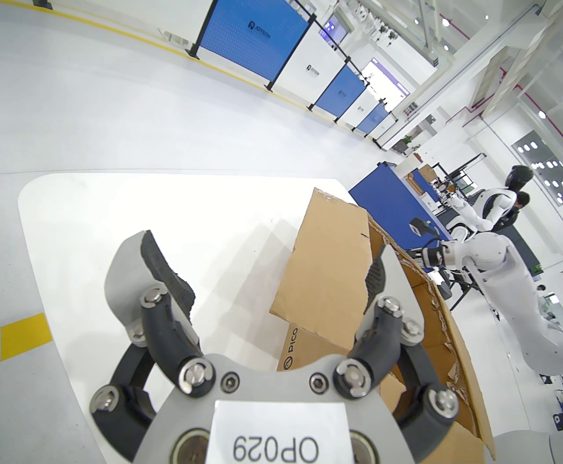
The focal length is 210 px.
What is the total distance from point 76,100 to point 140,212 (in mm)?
1410

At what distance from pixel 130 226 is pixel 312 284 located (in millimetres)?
256

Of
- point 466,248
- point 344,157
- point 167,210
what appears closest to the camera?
point 167,210

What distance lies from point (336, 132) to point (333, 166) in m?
1.826

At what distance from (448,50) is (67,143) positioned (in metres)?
7.587

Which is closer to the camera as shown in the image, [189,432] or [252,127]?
[189,432]

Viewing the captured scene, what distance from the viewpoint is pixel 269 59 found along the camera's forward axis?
2.876 meters

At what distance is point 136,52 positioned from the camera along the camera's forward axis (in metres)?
1.698

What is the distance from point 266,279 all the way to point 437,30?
7.175 m

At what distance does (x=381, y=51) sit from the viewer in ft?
17.007

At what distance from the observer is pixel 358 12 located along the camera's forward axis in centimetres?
419.1

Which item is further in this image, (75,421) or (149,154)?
(149,154)

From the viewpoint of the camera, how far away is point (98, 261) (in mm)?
239

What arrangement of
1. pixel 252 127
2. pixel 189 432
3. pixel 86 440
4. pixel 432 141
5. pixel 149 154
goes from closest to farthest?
pixel 189 432, pixel 86 440, pixel 149 154, pixel 252 127, pixel 432 141

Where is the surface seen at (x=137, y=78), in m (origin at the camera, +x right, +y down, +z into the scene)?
(-1.033, -1.196, 1.517)

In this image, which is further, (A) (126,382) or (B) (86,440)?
(B) (86,440)

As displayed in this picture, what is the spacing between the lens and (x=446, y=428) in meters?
0.062

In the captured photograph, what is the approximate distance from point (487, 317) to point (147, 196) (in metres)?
6.131

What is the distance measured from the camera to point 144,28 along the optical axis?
1909 millimetres

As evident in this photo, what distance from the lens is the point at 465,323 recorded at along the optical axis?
3.057 m

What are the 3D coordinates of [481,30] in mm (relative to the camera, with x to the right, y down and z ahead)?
(4399, -4344, 3729)

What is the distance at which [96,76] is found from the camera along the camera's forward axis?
1279mm

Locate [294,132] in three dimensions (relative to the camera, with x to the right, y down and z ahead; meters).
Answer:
(0.305, -1.478, 2.986)
